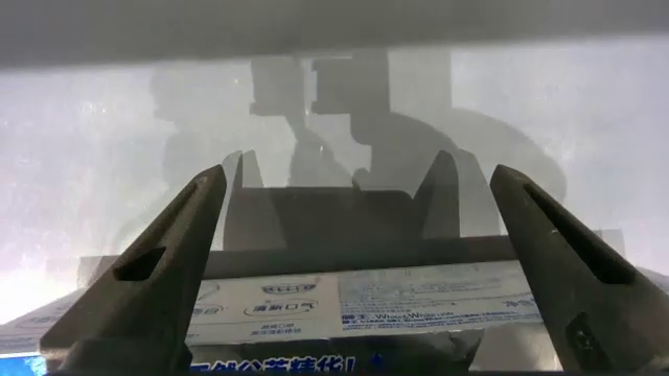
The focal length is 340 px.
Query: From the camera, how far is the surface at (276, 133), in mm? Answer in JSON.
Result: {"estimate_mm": 161}
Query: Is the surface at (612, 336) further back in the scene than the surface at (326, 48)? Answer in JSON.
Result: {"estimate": false}
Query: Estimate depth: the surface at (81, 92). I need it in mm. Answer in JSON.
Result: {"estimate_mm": 164}
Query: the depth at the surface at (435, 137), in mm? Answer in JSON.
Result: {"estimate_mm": 160}
